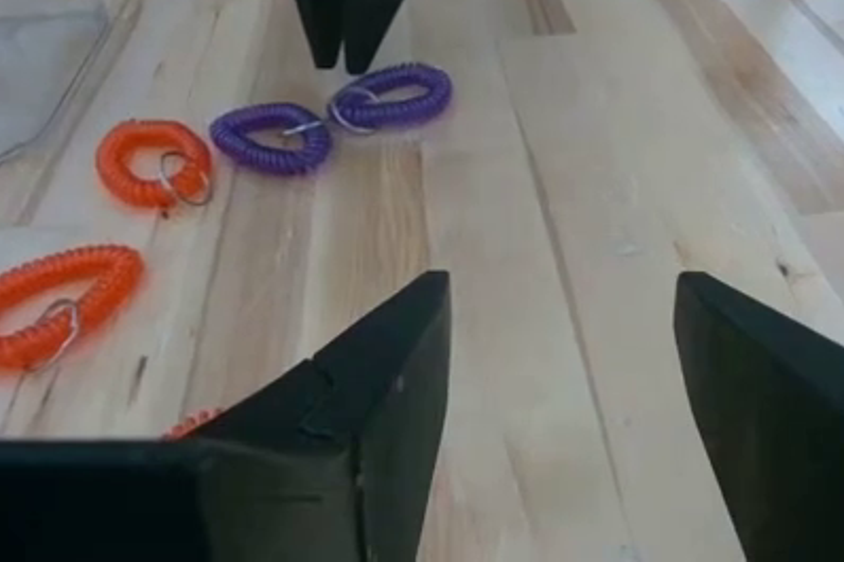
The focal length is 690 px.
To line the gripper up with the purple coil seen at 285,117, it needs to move 11.1 cm to the left.
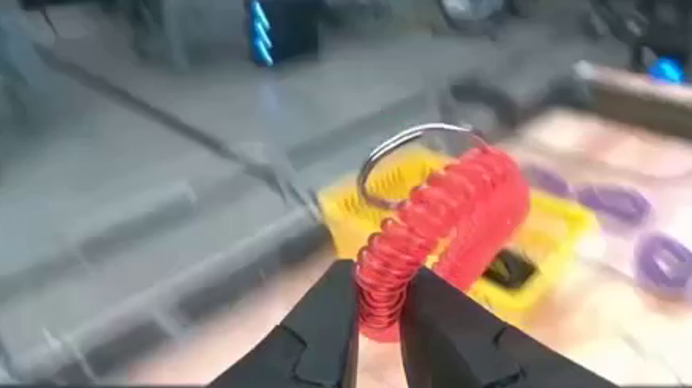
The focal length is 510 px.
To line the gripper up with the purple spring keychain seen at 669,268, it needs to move 22.6 cm to the right.
